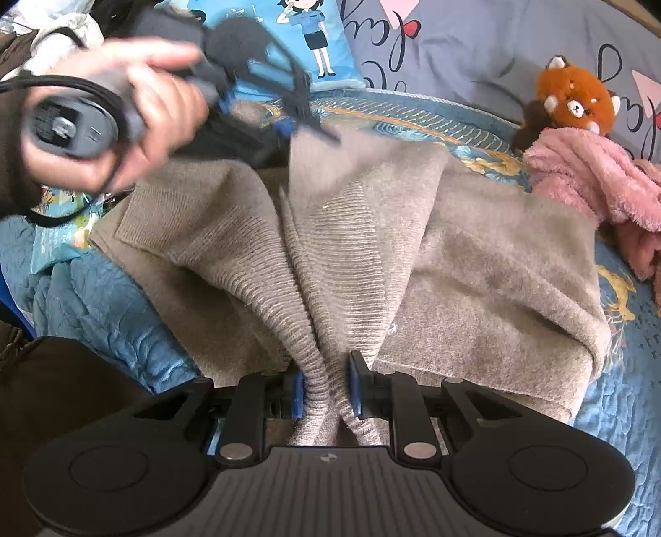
Of the two, the spot at (480, 126) and the spot at (378, 269), the farther is the spot at (480, 126).
The image puts the spot at (259, 32) at a depth of 171 mm.
The image puts the spot at (477, 311) at a depth of 176 mm.
Looking through the camera, the spot at (561, 414) is about 125 mm away.
